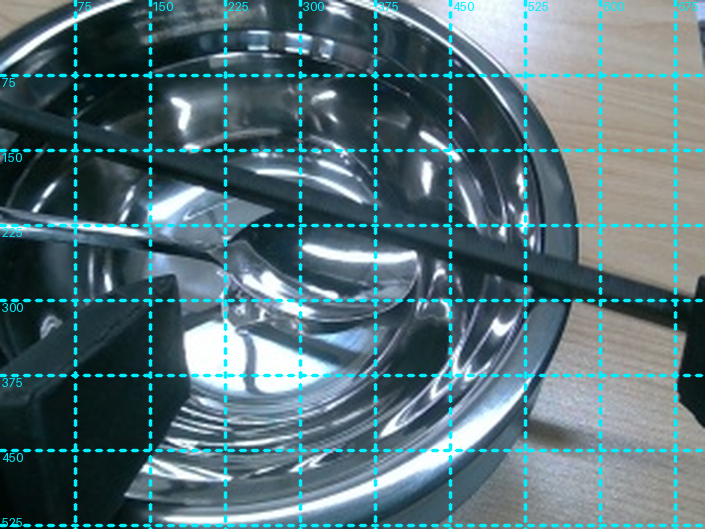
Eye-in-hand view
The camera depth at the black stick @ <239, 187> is four inches.
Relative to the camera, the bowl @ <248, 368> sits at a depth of five inches.
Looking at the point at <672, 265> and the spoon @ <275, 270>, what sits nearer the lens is the spoon @ <275, 270>.
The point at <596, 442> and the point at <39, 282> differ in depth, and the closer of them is the point at <39, 282>.
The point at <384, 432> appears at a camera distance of four inches.
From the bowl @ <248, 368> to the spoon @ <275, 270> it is one inch.
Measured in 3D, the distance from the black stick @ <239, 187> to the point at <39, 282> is two inches.
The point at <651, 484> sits five inches from the camera.
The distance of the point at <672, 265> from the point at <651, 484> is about three inches.
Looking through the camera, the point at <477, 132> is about five inches away.
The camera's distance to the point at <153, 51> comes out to five inches.
